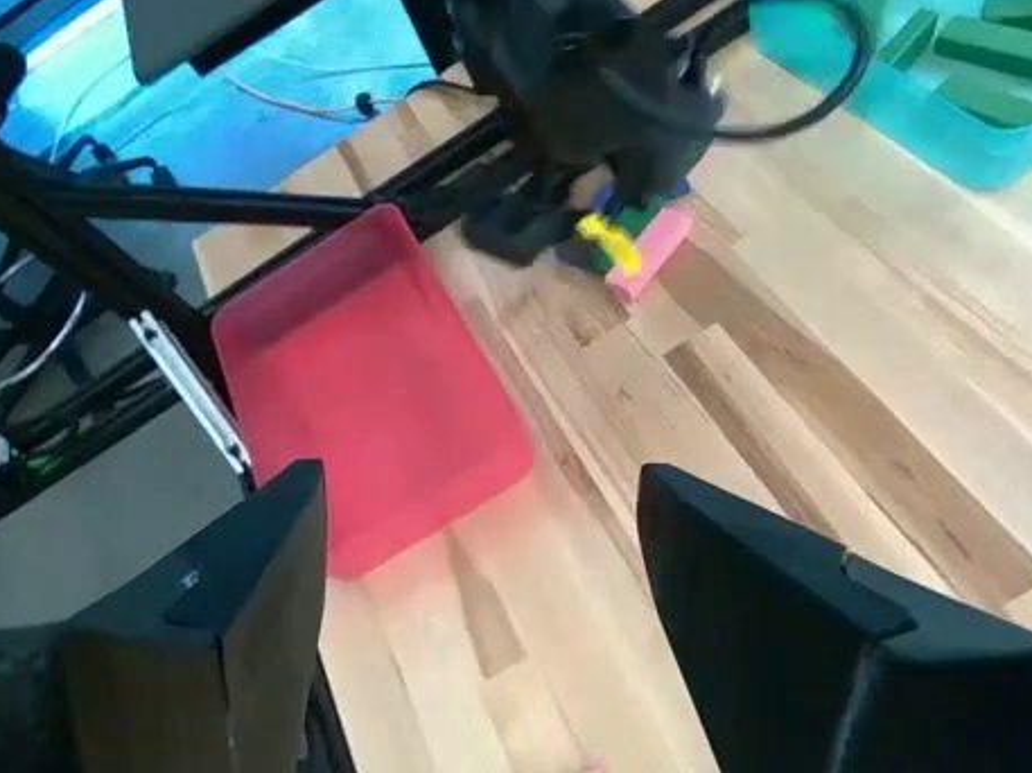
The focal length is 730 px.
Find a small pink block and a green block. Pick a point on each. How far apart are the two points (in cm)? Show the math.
Small pink block: pixel (667, 229), depth ≈ 55.4 cm
Green block: pixel (1015, 50), depth ≈ 51.0 cm
Offset across the image ≈ 26.1 cm
Depth offset = 55.4 - 51.0 = 4.4 cm
Distance = √(offset across the image² + depth offset²) = √(26.1² + 4.4²) = 26.5 cm
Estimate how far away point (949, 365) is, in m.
0.444
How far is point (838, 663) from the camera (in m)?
0.064
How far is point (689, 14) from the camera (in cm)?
64.4
